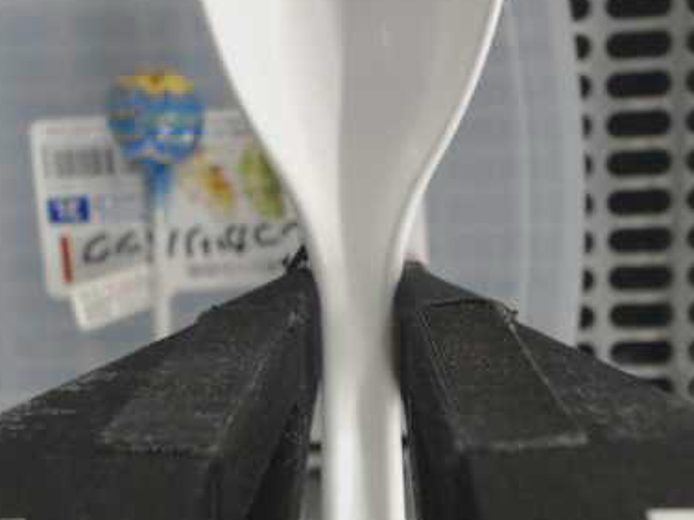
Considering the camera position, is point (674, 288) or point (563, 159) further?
point (674, 288)

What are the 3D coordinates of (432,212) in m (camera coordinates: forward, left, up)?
(0.366, -0.027, 0.015)

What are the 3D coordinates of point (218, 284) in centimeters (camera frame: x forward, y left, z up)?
(36.7, 4.0, -0.8)

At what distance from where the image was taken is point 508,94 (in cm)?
36.0

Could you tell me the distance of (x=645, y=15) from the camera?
1.424ft

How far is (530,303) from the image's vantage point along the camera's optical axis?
1.211ft

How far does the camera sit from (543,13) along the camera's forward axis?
35.6 centimetres

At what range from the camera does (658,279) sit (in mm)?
450

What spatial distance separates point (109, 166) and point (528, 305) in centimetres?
13.7

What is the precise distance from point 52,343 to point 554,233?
0.160 metres

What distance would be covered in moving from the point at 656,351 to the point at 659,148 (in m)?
0.080

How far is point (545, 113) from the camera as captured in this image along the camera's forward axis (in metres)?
0.360

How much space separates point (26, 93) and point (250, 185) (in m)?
0.073

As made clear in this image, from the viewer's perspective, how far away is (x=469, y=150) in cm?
36.2

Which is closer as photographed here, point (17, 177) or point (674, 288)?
point (17, 177)

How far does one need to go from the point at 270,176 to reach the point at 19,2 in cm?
9.1

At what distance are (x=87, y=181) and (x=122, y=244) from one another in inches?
0.86

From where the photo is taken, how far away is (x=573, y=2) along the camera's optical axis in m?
0.434

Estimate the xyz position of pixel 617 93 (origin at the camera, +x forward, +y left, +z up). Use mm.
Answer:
(441, -102, 63)

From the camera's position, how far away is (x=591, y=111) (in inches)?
17.10

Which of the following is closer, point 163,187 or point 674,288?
point 163,187
